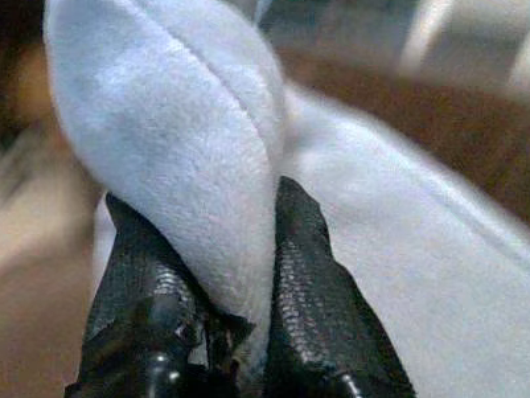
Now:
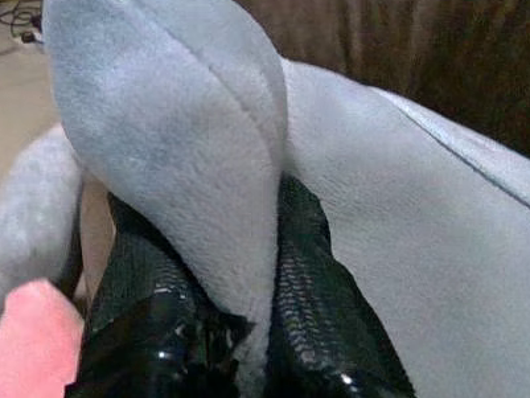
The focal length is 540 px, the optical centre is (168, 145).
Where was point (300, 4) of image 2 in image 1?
hidden
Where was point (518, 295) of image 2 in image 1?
hidden
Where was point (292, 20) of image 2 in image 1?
hidden
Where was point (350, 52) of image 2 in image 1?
hidden
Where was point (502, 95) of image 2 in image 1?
hidden
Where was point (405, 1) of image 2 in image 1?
hidden
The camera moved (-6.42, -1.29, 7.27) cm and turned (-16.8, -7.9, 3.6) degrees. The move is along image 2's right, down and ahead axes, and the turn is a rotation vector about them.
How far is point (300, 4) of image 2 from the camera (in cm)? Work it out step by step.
Same point in image 1: hidden, so can't triangulate
Depth by eye ≈ 69.6 cm
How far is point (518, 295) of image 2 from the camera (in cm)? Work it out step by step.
Same point in image 1: hidden, so can't triangulate
Depth by eye ≈ 10.3 cm
